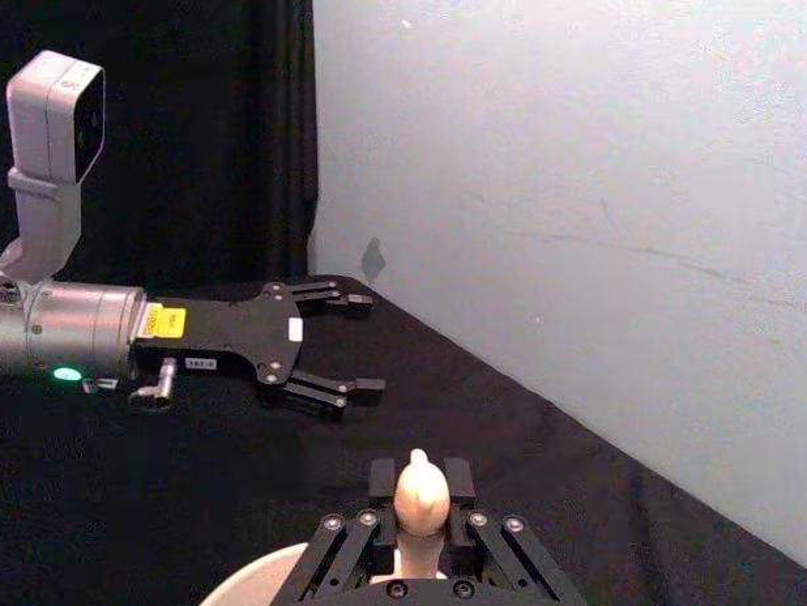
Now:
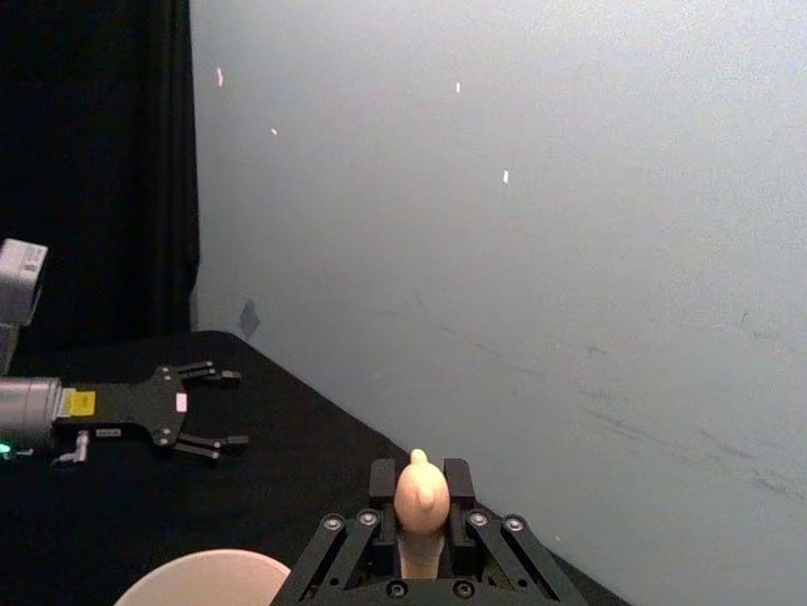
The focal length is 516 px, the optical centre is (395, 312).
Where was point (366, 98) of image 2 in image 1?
out of view
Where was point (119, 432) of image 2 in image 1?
[215, 364]
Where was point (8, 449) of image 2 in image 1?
[79, 377]
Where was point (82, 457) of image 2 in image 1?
[166, 393]
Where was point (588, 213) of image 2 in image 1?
out of view
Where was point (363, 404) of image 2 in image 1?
[516, 357]
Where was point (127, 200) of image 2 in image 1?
[243, 131]
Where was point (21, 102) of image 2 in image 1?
[136, 20]
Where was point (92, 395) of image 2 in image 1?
[181, 313]
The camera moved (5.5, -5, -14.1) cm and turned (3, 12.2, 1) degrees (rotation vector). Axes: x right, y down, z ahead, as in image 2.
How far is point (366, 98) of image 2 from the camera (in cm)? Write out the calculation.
Match in image 1: out of view, so can't triangulate
Estimated depth ~ 63.9 cm
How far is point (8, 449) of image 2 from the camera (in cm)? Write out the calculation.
Match in image 1: (79, 377)
Lens distortion: small
Corrected for the turn = (79, 377) rotated by (-3, -12.2, -1) degrees = (-100, 427)
Disparity in x = -100 - 8 = -108 px
Pixels from centre = -100 - 395 = -495 px
Depth = (focal length * move right - pixels from centre * move ahead) / disparity = (516 * 5.5 - (-495) * (-14.1)) / (-108) = (2838 - 6979.5) / (-108) = -4141.5 / (-108) = 38.3 cm
